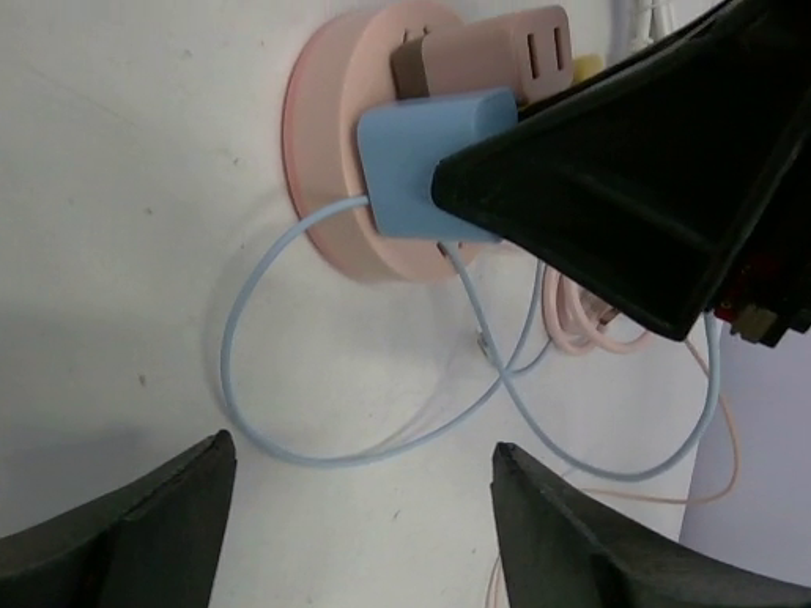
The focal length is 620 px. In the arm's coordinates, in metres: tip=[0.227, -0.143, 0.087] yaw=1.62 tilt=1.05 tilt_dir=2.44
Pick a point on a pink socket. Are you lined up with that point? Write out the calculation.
Pink socket: pixel (342, 76)
Spot straight below the gripper: (183, 401)
Gap right in the image ≈ 0.040 m
Gap up in the image ≈ 0.101 m
Image right, in the arm's axes = (cos(yaw), sin(yaw)) = (cos(1.62), sin(1.62)) = (-0.049, 0.999)
Image up, in the arm's axes = (-sin(yaw), cos(yaw)) = (-0.999, -0.049)
Move = gap right · image right + gap up · image up = 0.040 · (-0.049, 0.999) + 0.101 · (-0.999, -0.049) = (-0.103, 0.035) m
Target = tip + move = (0.227, -0.143) + (-0.103, 0.035) = (0.124, -0.108) m
Length of the move = √((-0.103)² + 0.035²) = 0.109 m
Lined up (within 0.02 m)? 0.109 ≥ 0.02, so no
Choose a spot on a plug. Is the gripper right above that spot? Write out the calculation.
Plug: pixel (520, 51)
Spot straight below the gripper: (183, 401)
Gap right in the image ≈ 0.065 m
Gap up in the image ≈ 0.106 m
Image right, in the arm's axes = (cos(yaw), sin(yaw)) = (cos(1.62), sin(1.62)) = (-0.049, 0.999)
Image up, in the arm's axes = (-sin(yaw), cos(yaw)) = (-0.999, -0.049)
Move = gap right · image right + gap up · image up = 0.065 · (-0.049, 0.999) + 0.106 · (-0.999, -0.049) = (-0.109, 0.060) m
Target = tip + move = (0.227, -0.143) + (-0.109, 0.060) = (0.118, -0.083) m
Length of the move = √((-0.109)² + 0.060²) = 0.124 m
Lined up (within 0.02 m)? 0.124 ≥ 0.02, so no
